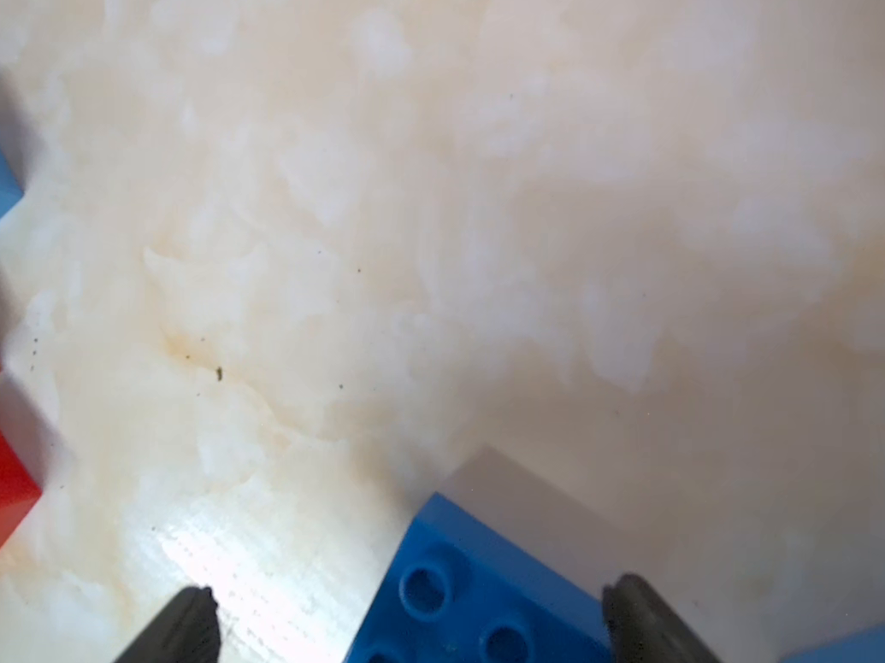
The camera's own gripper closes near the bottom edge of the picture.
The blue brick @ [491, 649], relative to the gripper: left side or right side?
right
